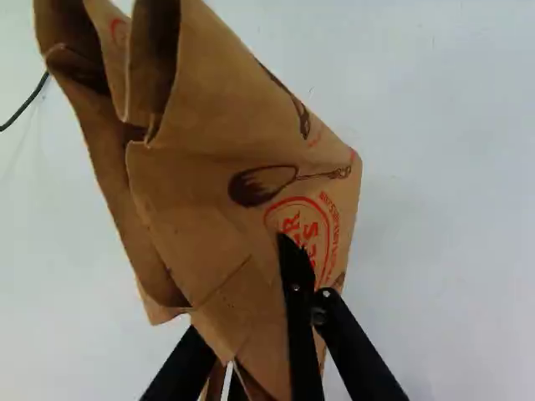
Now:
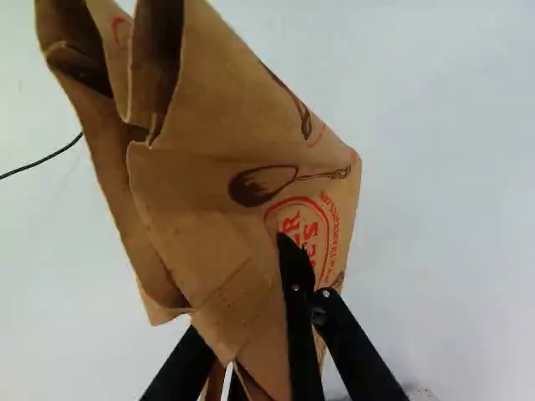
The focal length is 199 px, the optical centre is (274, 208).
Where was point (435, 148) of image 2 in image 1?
[476, 122]
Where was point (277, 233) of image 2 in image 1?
moved
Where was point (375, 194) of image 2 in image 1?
[397, 182]
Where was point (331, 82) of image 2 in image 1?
[341, 31]
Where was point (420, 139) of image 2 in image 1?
[456, 111]
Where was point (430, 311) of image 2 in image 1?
[457, 326]
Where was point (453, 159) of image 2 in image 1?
[497, 137]
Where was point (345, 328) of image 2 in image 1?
on the gripper
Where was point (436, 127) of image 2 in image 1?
[478, 94]
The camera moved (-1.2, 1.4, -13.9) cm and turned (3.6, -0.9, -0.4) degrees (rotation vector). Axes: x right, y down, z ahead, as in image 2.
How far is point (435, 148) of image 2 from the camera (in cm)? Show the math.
Same point in image 1: (476, 122)
Lens distortion: too large to triangulate
Estimated depth ≈ 58.0 cm
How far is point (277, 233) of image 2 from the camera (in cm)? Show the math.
Same point in image 1: it moved, so can't triangulate
Estimated depth ≈ 18.1 cm
